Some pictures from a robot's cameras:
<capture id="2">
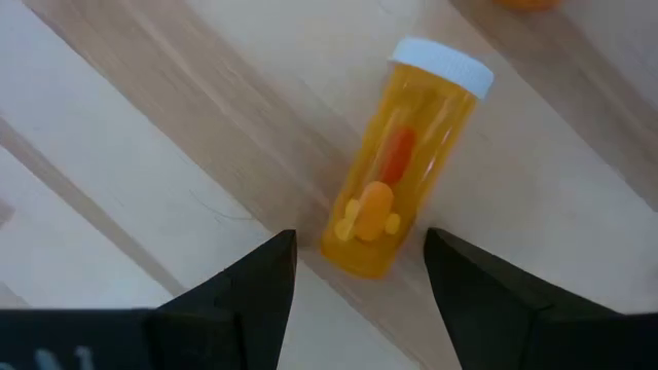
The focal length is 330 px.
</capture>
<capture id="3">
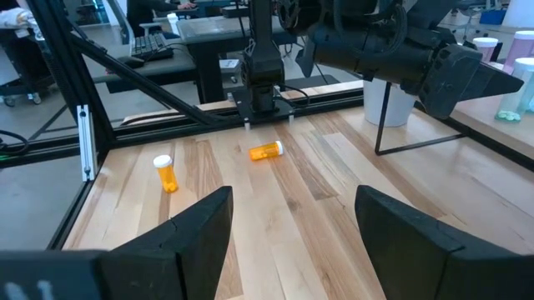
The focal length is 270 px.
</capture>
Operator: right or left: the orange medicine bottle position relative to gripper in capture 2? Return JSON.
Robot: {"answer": "right"}
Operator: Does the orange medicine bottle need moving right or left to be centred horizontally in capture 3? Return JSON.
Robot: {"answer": "right"}
